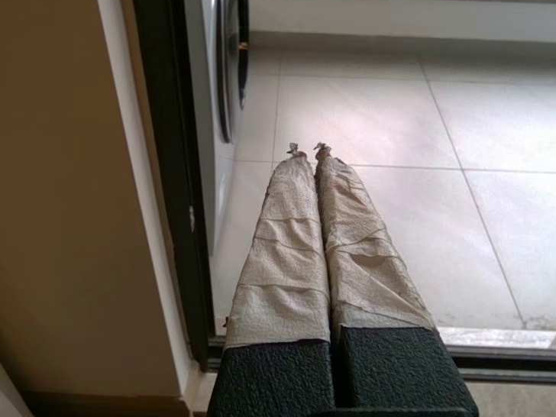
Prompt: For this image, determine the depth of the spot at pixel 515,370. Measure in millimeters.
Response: roughly 1037 mm

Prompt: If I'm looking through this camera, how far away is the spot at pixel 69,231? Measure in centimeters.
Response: roughly 50.1 cm

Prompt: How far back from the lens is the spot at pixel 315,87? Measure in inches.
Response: roughly 76.3 in

